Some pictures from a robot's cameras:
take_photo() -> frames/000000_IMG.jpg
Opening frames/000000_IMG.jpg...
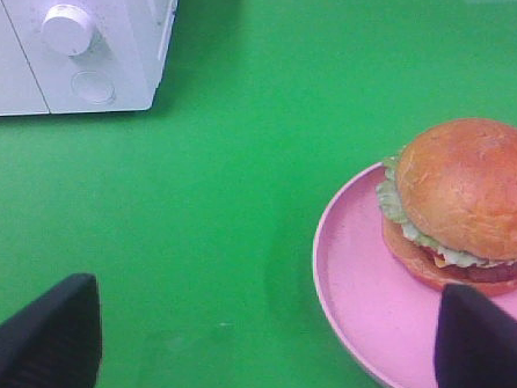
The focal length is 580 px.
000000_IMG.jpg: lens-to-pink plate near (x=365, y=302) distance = 38.9cm.
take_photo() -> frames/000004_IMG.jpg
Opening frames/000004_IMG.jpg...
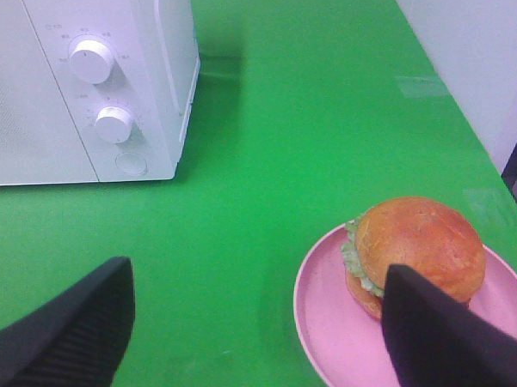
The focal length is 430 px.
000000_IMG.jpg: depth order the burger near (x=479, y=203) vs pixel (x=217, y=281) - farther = Pixel (x=217, y=281).
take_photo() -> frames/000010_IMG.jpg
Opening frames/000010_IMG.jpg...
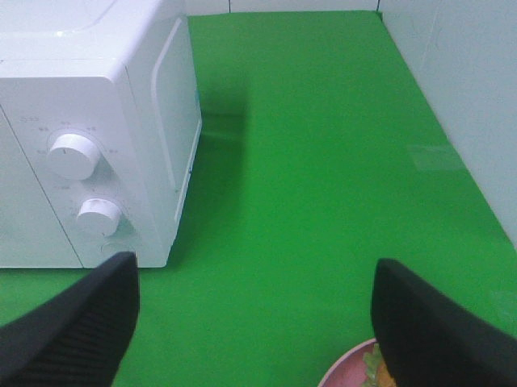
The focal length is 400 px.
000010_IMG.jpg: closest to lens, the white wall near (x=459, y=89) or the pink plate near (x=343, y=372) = The pink plate.
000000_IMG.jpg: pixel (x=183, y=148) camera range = 49.8cm.
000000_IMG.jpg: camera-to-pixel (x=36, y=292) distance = 41.4cm.
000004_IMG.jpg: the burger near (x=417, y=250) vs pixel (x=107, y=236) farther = Pixel (x=107, y=236).
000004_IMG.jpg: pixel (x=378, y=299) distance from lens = 37.1cm.
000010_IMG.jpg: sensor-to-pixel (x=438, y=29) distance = 64.9cm.
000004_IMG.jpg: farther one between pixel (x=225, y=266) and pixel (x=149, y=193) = Pixel (x=149, y=193).
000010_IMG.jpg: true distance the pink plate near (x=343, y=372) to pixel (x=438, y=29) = 54.7cm.
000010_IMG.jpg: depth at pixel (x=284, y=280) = 43.6cm.
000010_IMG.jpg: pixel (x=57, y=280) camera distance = 44.2cm.
